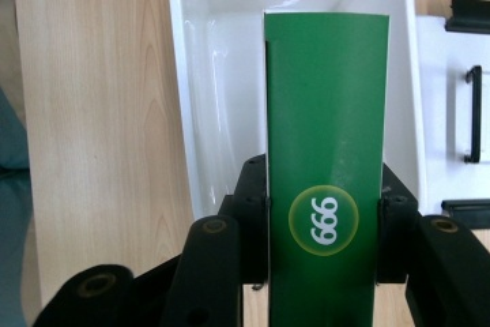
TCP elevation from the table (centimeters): 23.1
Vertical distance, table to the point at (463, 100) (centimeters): 3.0
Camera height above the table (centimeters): 34.0
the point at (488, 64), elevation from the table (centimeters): 2.8
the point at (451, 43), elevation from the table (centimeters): 2.8
